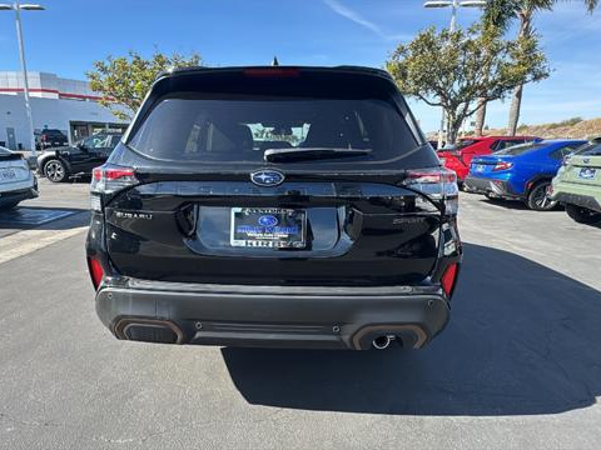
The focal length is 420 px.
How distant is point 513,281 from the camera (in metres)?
4.71

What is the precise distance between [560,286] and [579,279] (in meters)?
0.47

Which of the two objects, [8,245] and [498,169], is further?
[498,169]

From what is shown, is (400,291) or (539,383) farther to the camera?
(539,383)

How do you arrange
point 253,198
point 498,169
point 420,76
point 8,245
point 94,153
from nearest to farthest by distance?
1. point 253,198
2. point 8,245
3. point 498,169
4. point 94,153
5. point 420,76

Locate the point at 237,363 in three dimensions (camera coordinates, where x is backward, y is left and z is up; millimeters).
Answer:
(-2899, 444, -963)

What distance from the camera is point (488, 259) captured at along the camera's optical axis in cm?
556

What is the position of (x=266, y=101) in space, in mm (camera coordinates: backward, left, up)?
(-2390, 200, 705)

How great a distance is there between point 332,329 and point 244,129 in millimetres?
1183

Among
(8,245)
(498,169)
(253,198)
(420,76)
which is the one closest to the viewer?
(253,198)

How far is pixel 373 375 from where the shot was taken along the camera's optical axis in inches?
111

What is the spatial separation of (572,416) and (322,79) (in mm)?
2392

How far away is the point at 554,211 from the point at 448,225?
908cm

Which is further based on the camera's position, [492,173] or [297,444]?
[492,173]

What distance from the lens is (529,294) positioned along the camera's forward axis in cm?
436

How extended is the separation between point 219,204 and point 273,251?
0.36 metres

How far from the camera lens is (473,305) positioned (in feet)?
13.1

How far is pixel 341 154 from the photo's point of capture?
2.15 metres

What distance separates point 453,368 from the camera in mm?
2922

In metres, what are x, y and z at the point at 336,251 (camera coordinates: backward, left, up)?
(-2.08, -0.17, -0.13)

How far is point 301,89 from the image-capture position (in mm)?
2417

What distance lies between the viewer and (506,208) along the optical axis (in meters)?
10.2

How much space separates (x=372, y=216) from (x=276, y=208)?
0.48 metres
